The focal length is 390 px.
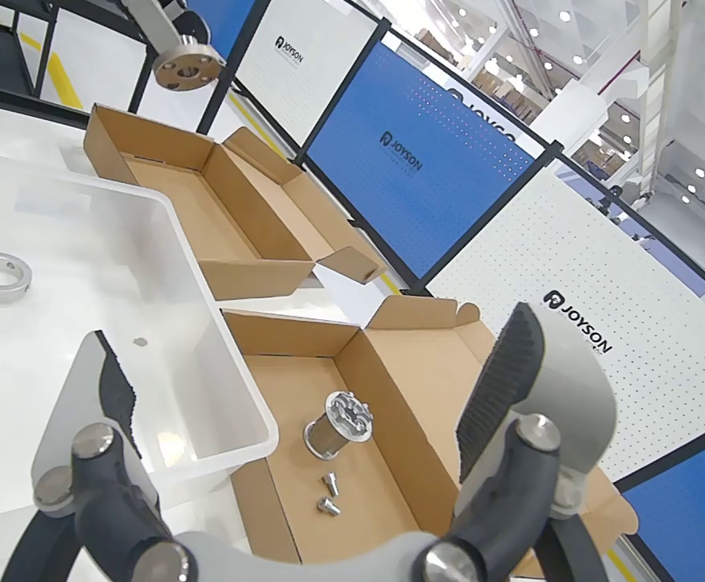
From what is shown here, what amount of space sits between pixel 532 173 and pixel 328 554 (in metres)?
2.354

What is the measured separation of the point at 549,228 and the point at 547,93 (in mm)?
4596

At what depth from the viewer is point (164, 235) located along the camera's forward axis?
38.1 cm

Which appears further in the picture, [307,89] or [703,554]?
[307,89]

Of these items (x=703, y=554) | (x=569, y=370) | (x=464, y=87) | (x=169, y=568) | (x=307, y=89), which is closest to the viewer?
(x=169, y=568)

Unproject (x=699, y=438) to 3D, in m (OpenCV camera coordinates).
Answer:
(1.418, 0.608, 1.593)

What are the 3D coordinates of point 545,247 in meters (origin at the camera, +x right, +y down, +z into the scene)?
(0.998, -0.216, 2.066)

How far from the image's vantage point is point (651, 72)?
4.259 meters

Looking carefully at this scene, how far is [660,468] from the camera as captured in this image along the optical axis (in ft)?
5.458

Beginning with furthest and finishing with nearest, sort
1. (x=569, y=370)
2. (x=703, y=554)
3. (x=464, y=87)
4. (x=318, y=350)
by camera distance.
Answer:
(x=464, y=87)
(x=703, y=554)
(x=318, y=350)
(x=569, y=370)

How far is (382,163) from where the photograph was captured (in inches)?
117.53

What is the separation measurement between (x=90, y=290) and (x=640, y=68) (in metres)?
5.866

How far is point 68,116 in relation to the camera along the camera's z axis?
53.9 cm

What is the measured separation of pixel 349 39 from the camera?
3.335 metres

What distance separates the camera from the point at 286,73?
3.648 m

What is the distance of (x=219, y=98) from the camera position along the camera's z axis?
0.825 meters

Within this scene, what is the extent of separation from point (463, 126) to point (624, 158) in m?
4.142

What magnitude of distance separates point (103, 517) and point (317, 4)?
4387mm

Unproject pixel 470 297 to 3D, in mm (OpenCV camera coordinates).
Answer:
(673, 52, 2283)

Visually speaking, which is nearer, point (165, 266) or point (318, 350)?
point (165, 266)

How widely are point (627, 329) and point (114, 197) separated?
205.8 centimetres

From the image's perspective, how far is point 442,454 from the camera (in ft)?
1.322

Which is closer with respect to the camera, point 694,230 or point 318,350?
point 318,350
